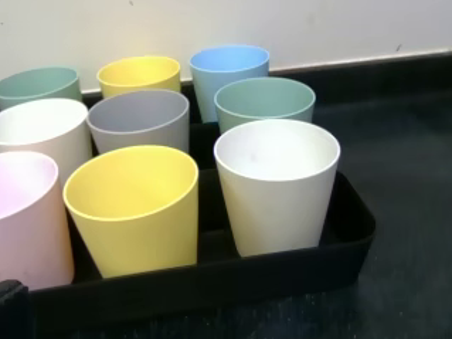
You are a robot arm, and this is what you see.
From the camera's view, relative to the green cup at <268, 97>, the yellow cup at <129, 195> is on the left.
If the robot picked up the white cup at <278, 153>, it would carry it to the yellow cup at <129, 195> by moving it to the left in the frame.
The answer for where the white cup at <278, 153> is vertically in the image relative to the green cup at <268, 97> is down.
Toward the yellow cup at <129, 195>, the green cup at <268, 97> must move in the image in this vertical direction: down.
